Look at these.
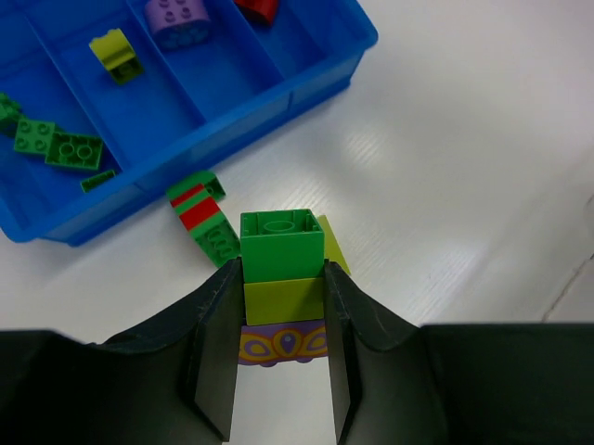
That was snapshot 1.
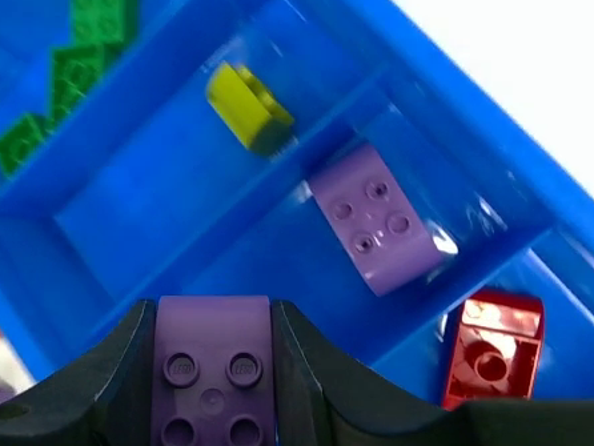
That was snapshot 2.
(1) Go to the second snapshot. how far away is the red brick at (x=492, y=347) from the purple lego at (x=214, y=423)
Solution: 14.9 cm
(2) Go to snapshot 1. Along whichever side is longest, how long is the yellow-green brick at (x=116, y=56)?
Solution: 4.7 cm
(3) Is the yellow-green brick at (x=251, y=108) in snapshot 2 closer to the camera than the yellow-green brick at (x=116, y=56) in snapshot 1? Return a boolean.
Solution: true
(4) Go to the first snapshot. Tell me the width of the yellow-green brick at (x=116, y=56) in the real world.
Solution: 3.2 cm
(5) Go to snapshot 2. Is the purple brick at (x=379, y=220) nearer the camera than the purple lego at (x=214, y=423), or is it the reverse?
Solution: the purple lego
